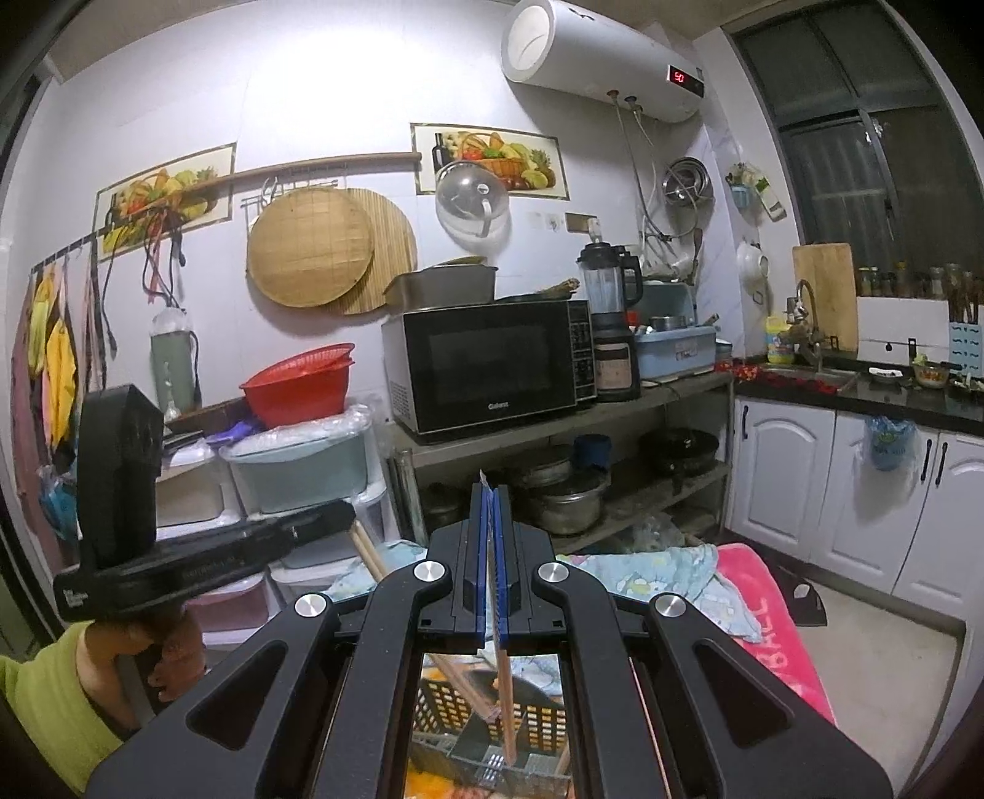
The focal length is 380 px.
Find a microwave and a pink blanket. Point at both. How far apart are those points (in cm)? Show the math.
Microwave: pixel (466, 367), depth ≈ 80.5 cm
Pink blanket: pixel (770, 600), depth ≈ 41.0 cm
Offset across the image ≈ 62.6 cm
Depth offset = 80.5 − 41.0 = 39.5 cm
Total distance = √(offset across the image² + depth offset²) = √(62.6² + 39.5²) = 74.0 cm
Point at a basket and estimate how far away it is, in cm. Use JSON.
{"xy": [305, 386], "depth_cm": 72.0}
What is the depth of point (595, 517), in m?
1.00
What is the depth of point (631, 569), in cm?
59.7
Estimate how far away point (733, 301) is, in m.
1.36
